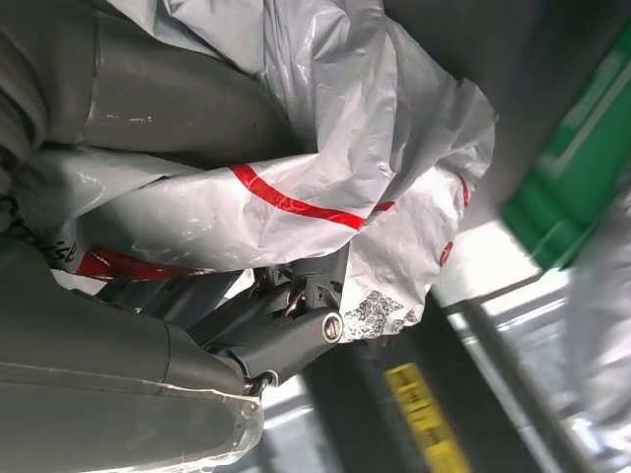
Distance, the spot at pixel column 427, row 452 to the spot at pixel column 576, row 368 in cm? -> I'd say 12.9 centimetres.
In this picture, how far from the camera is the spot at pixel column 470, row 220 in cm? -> Approximately 46.9 centimetres.
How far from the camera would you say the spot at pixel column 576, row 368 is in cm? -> Close to 32.0 centimetres.
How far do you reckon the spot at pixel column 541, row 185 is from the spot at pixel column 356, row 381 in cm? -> ~26.6 centimetres
